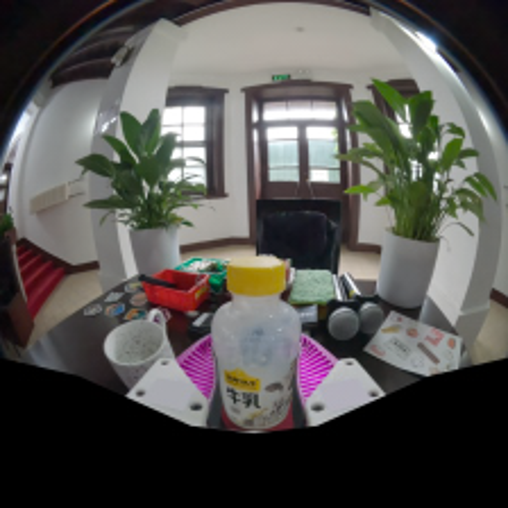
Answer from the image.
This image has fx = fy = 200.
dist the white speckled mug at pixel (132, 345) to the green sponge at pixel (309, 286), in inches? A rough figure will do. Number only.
14
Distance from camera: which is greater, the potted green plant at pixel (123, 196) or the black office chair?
black office chair
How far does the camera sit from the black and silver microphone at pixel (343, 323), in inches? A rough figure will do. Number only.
11
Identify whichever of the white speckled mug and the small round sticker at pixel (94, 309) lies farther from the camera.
small round sticker
